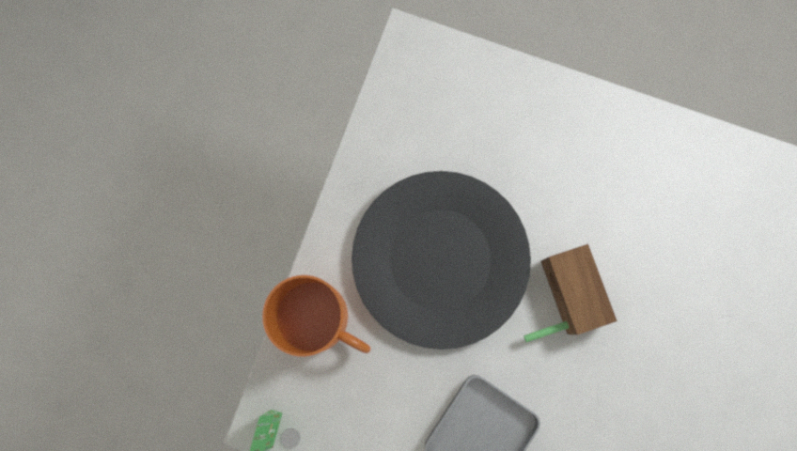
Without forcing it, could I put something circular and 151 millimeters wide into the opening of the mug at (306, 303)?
no
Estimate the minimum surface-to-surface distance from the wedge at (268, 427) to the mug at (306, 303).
around 71 millimeters
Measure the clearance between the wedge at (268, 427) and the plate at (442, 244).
around 151 millimeters
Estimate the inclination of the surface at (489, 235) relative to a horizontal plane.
around 19°
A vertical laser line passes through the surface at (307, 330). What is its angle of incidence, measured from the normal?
around 0°
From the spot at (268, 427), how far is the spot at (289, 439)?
around 38 millimeters
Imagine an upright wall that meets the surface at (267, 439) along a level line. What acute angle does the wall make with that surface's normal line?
around 78°
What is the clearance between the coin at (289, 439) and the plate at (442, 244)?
around 153 millimeters
